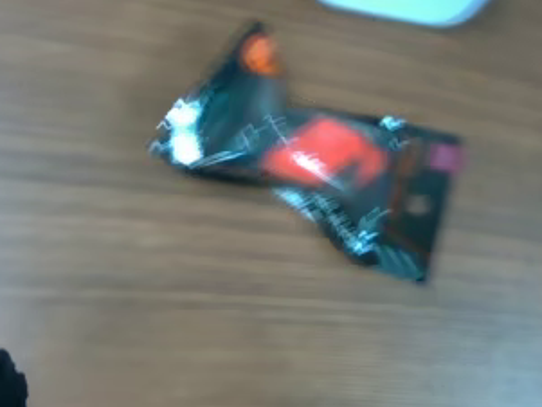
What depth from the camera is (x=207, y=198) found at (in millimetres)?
276

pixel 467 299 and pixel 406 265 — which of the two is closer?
pixel 406 265

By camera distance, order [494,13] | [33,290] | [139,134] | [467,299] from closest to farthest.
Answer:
[33,290], [139,134], [467,299], [494,13]

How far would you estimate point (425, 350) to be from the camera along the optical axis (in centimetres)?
28.7

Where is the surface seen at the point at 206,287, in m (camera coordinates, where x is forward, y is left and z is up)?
(0.268, 0.029, -0.037)

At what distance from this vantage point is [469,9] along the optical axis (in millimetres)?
303

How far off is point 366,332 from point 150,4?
0.625 ft

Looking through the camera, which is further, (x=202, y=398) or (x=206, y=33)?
(x=206, y=33)

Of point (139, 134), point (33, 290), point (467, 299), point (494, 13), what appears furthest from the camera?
point (494, 13)

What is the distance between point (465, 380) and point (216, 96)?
184mm

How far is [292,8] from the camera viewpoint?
30.3 centimetres

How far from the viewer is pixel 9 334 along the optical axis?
0.812ft

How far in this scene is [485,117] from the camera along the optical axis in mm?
320

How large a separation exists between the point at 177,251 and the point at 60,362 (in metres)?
0.065

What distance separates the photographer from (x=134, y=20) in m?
0.282

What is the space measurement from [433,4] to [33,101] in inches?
7.98

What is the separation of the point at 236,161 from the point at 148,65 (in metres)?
0.069

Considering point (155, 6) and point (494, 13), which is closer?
point (155, 6)

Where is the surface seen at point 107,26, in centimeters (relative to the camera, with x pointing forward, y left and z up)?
(27.9, 7.7, 8.4)

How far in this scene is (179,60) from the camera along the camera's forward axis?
0.931 feet

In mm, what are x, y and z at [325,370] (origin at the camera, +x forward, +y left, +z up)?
(274, -26, -77)

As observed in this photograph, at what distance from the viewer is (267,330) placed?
0.271m

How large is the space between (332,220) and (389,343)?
0.067 m
